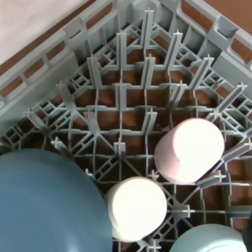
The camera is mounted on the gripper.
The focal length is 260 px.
Operator: Which way is the grey rack at <23, 86>, left or right of the gripper jaws? Use a full sentence.
Robot: With respect to the fingers, the grey rack at <23, 86> is located on the left.
Operator: Measured only along the gripper's pointing direction, how far away from the fingertips is the grey rack at <23, 86>? [meters] Use a full sentence.
Robot: Looking down the gripper's axis, the fingertips are behind the grey rack at <23, 86> by 0.279m.
